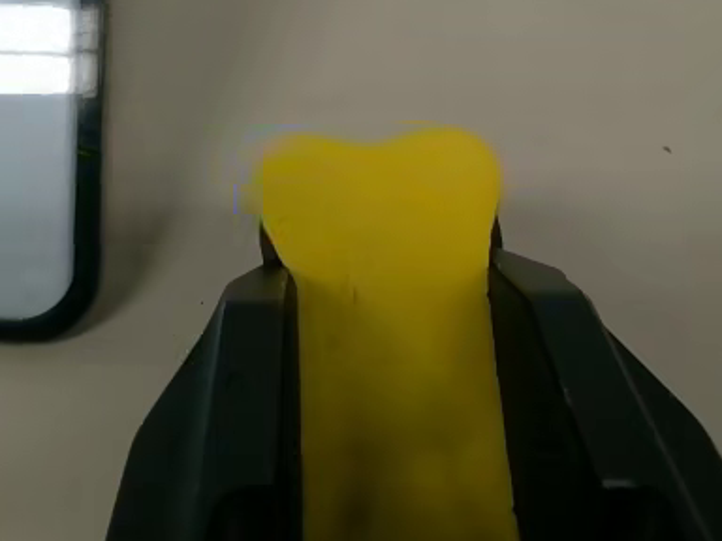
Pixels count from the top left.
What is the distance between the camera and the eraser at pixel (384, 216)? I need it in cm. 9.7
Point (316, 320) or point (617, 410), farther from camera? point (316, 320)
Which is the closer of the two, point (465, 201) or point (249, 414)? point (249, 414)
i need the depth for point (638, 472)
I need it in cm. 6.5
How far into the scene is point (70, 158), counting from the camera? I need it in cm. 10.7
From this vantage point, how far off is point (452, 434)? I need it in cm. 8.7
